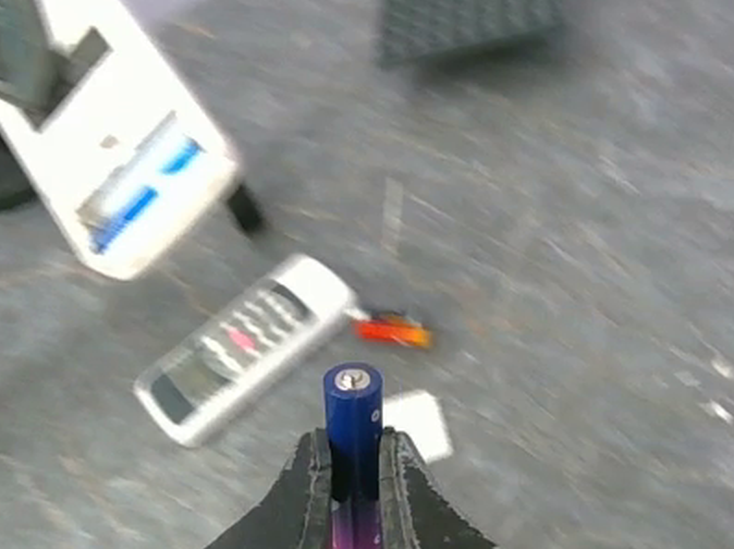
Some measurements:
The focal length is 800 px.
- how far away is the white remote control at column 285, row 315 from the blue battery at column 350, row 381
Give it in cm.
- I'd say 33.1 cm.
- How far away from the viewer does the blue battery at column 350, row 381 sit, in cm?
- I'd say 14.1 cm.
